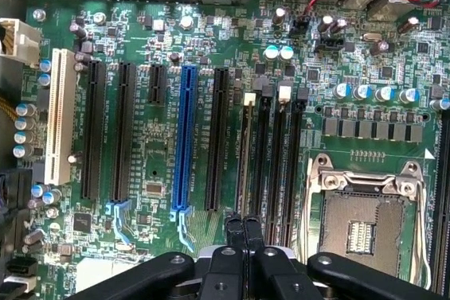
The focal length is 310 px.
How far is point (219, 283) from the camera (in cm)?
8.6
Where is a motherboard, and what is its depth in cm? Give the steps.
Location: (178, 118)
Opposite edges: (15, 153), (441, 133)
Size in pixels = sqrt((441 - 15)**2 + (153 - 133)**2) = 426 px
True size ~ 27.2 cm
Distance from the camera = focal length * true size / size in pixels = 310 * 27.2 / 426 = 19.8 cm
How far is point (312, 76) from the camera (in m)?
0.198
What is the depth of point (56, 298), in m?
0.213
